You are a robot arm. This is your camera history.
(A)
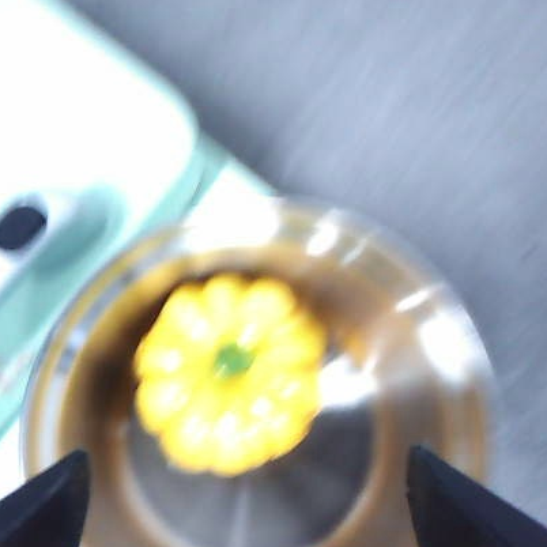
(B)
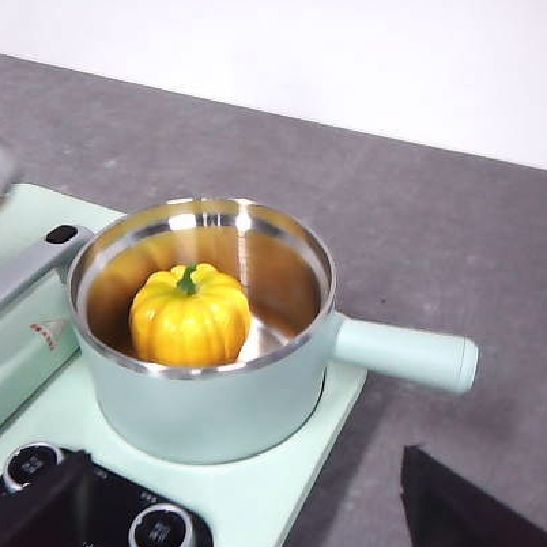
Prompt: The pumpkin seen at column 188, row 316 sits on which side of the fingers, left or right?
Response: left

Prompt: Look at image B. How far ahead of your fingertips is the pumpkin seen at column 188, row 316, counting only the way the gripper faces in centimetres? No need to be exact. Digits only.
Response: 25

